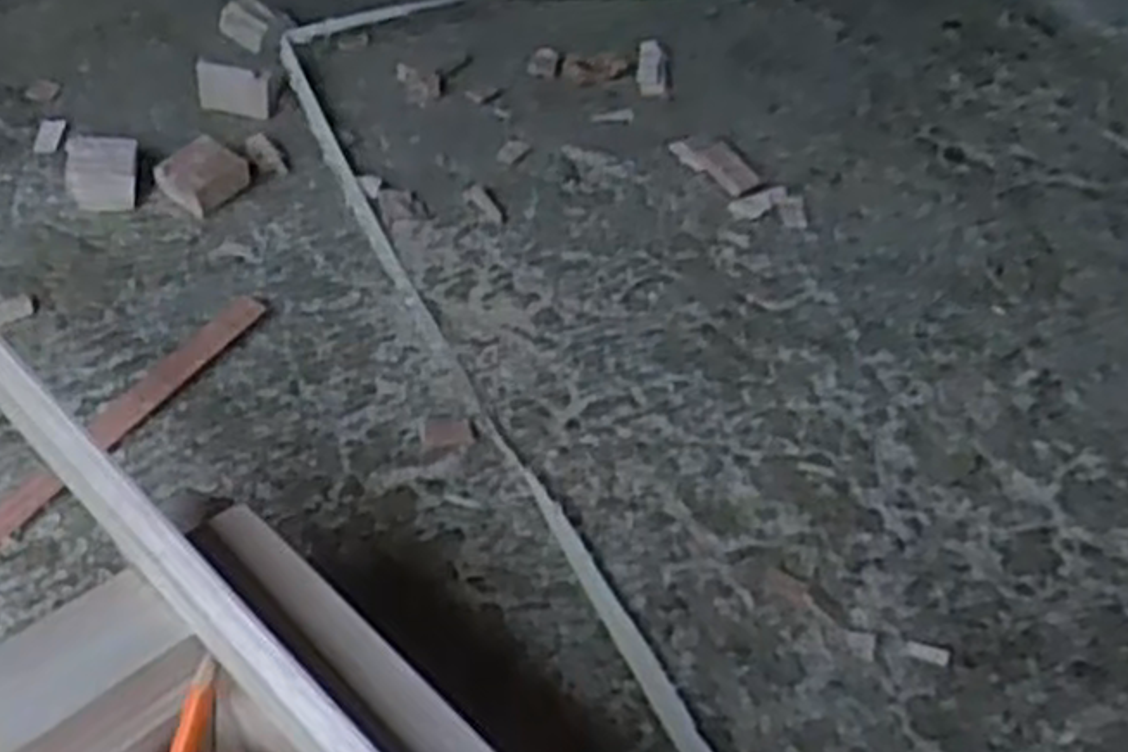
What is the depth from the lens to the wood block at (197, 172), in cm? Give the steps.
Opposite edges: (169, 199), (237, 152)
Actual size parallel to the image plane ≈ 5.5 cm
Size in pixels = √((237 - 169)² + (199 - 152)²) = 83 px
Focal length ≈ 1320 px
Distance = focal length · actual size / size in pixels = 1320 · 5.5 / 83 = 87.5 cm
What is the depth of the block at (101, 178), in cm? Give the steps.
Opposite edges: (101, 135), (101, 212)
Actual size parallel to the image plane ≈ 5.1 cm
Size in pixels = 212 - 135 = 77 px
Distance = focal length · actual size / size in pixels = 1320 · 5.1 / 77 = 87.4 cm
